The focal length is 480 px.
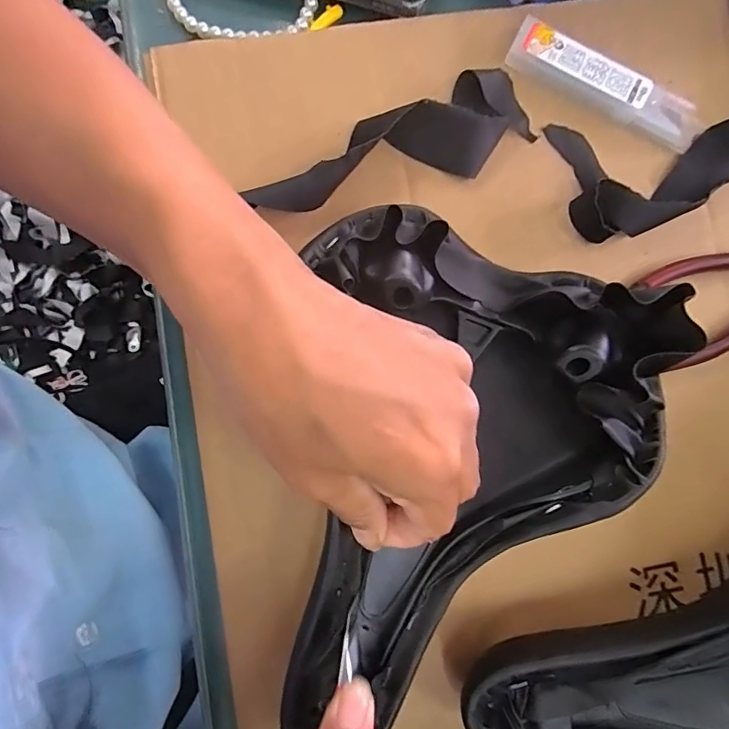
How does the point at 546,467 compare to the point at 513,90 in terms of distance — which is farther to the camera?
the point at 513,90

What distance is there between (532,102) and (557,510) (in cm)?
21.9

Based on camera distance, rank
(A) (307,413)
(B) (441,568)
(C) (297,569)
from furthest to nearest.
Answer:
(C) (297,569), (B) (441,568), (A) (307,413)

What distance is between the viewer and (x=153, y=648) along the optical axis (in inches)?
10.44

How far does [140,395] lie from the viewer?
389mm

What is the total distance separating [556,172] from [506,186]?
0.099ft

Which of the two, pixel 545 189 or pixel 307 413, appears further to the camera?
pixel 545 189

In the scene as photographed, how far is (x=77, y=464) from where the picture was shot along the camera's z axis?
10.75 inches

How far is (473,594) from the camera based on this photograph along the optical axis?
9.89 inches

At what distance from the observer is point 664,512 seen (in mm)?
268

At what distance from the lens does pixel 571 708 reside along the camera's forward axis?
0.204 m

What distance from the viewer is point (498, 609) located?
0.813ft

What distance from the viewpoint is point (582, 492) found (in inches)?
7.84

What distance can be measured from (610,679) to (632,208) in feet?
0.747

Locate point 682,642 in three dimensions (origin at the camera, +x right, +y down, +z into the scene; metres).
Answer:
(0.139, 0.122, 0.212)

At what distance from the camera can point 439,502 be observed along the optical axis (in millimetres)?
155

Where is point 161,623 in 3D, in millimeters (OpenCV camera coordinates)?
(-117, 149, 271)

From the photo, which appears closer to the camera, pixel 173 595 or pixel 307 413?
pixel 307 413

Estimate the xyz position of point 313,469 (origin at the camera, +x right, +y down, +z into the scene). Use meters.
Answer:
(-0.016, 0.033, 0.147)

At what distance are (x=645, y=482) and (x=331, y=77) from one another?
0.253 m

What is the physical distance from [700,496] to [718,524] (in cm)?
1.6

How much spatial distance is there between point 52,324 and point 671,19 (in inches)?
40.24

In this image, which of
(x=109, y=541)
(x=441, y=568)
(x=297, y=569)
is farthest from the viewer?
(x=109, y=541)
